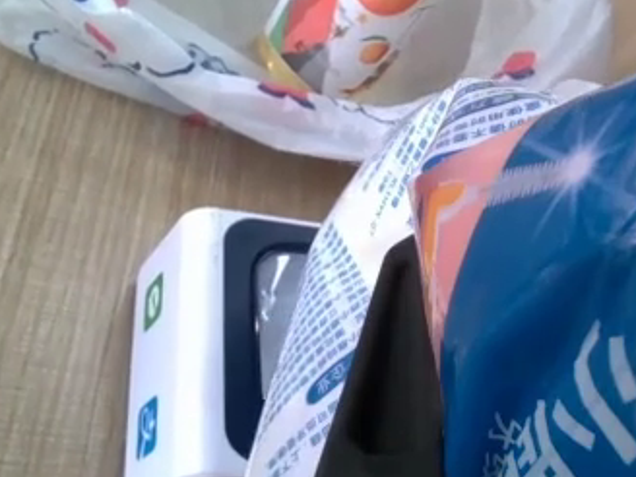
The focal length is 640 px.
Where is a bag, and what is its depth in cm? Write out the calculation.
Pixel: (532, 33)
Edge pixels: (28, 55), (607, 55)
Size in pixels = 607 - 28 = 579 px
Real size ≈ 27.0 cm
Depth = focal length · real size / size in pixels = 640 · 27.0 / 579 = 29.8 cm
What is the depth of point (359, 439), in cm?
7.9
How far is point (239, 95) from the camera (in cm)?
25.5
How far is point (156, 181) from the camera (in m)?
0.27
